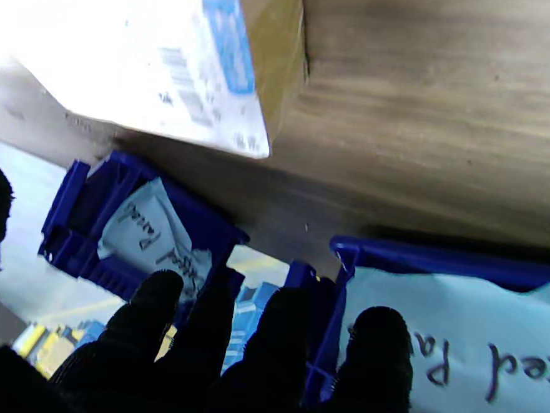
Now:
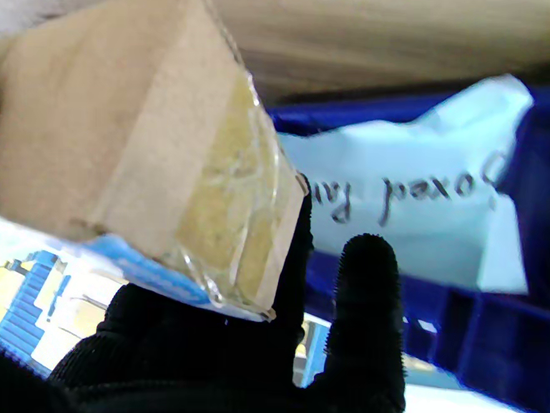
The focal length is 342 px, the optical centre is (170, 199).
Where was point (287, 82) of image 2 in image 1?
[373, 216]
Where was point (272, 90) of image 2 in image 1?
[356, 218]
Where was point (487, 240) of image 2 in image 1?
out of view
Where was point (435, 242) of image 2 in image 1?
out of view
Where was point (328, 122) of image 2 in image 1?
[421, 265]
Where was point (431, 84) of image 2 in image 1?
[544, 250]
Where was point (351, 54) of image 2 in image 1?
[452, 210]
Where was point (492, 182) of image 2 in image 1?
out of view
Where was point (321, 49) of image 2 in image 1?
[417, 201]
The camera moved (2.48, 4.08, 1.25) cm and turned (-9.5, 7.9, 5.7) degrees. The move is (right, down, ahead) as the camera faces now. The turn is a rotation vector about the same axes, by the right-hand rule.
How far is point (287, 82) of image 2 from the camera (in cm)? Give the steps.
In image 1: (373, 216)
Lens distortion: small
Without the rotation = (373, 216) rotated by (9.5, -7.9, -5.7) degrees = (313, 143)
Disparity in y = 143 - 82 = 61 px
Pixels from centre = 143 - 199 = -56 px
Depth = (focal length * move down - pixels from centre * move ahead) / disparity = (342 * 4.08 - (-56) * 1.25) / 61 = (1395.36 - (-70)) / 61 = 1465.36 / 61 = 24.0 cm
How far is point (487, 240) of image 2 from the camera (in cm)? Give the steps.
In image 1: out of view, so can't triangulate
Estimated depth ≈ 14.9 cm
